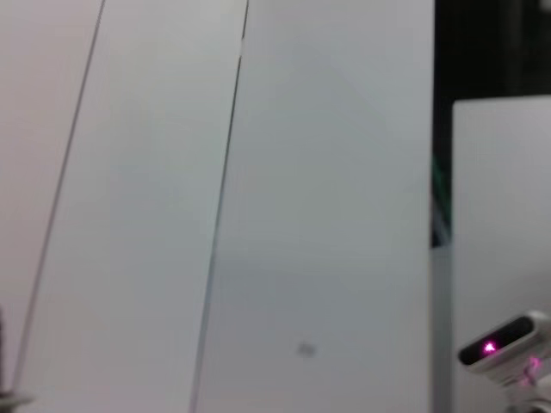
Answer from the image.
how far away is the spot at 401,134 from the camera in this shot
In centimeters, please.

100.2cm

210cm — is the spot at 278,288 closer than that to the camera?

yes

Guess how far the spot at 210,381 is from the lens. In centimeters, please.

90.2cm

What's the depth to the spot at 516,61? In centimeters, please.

301.8cm

